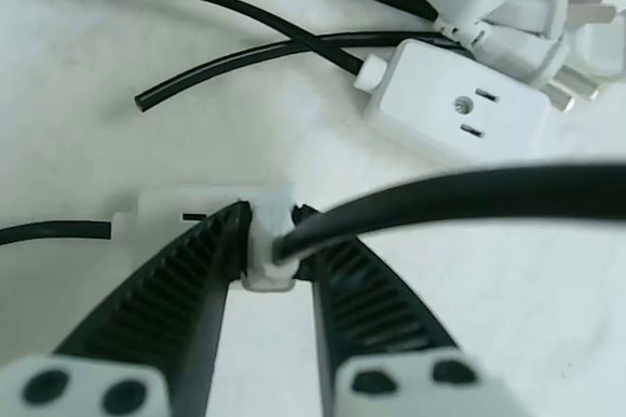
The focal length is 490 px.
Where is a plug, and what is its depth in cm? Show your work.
Pixel: (439, 103)
Edge pixels: (363, 69), (535, 147)
Apparent span = √((535 - 363)² + (147 - 69)²) = 189 px
Physical span ≈ 5.3 cm
Distance from the camera = focal length · physical span / apparent span = 490 · 5.3 / 189 = 13.7 cm
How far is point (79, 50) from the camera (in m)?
0.15
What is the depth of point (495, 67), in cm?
15.2
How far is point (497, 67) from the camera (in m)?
0.15
